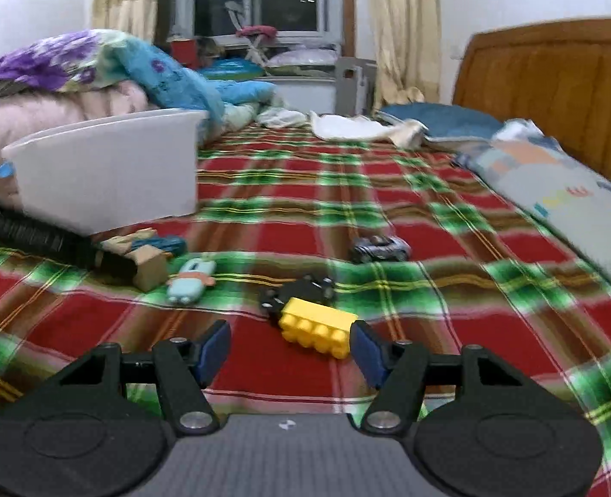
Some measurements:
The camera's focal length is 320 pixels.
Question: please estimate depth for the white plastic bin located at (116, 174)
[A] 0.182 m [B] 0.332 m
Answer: [B]

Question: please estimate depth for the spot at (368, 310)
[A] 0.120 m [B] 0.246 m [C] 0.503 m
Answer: [B]

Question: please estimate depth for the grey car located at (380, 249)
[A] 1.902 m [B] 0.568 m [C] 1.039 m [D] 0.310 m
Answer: [D]

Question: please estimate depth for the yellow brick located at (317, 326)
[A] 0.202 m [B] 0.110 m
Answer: [A]

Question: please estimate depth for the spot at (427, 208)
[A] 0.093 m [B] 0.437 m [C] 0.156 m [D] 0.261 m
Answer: [B]

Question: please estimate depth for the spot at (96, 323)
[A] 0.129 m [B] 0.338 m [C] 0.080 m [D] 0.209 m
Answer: [D]

